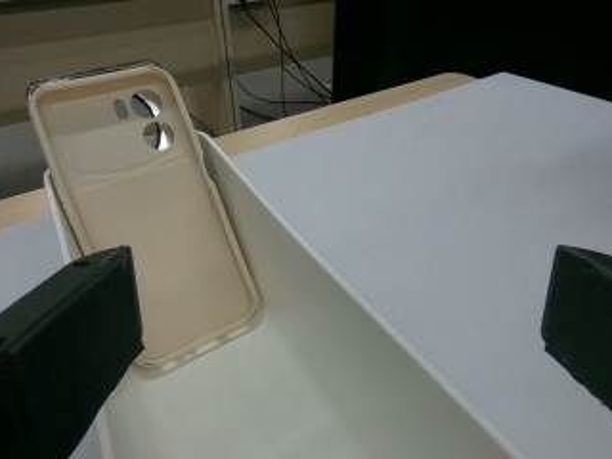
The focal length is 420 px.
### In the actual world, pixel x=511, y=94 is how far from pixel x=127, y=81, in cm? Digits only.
53.3

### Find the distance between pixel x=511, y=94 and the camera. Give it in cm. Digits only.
58.5

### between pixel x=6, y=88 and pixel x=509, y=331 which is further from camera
pixel x=6, y=88

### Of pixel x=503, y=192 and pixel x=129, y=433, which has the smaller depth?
pixel x=129, y=433

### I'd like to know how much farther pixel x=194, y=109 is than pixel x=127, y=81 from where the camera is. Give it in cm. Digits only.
188.2

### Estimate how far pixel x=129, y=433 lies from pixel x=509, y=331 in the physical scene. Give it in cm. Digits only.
22.8

